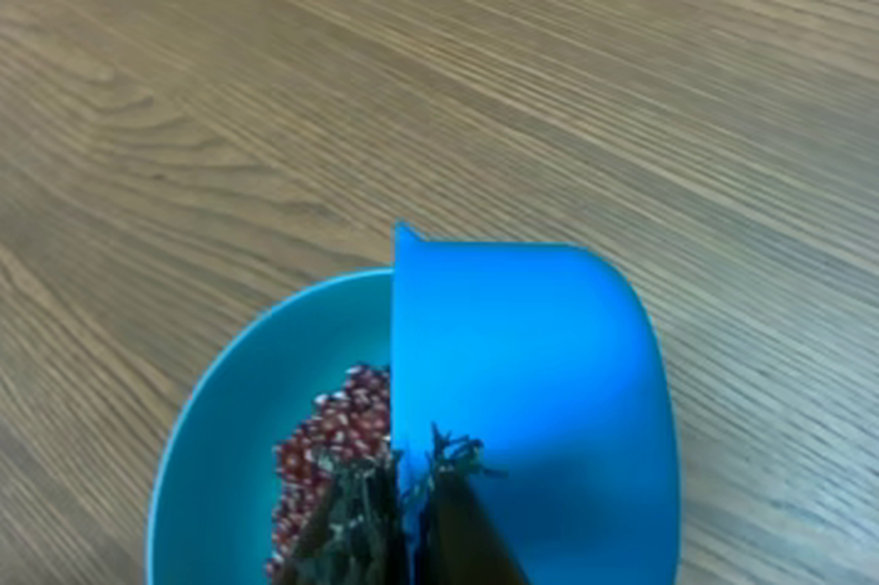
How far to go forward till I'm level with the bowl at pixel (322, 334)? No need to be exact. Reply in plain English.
To be level with the bowl at pixel (322, 334), the gripper must still advance 182 mm.

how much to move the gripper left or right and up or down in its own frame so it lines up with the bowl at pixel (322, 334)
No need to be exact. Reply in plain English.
The alignment correction needed for the bowl at pixel (322, 334) in the tool frame is 39 mm to the left and 96 mm down.

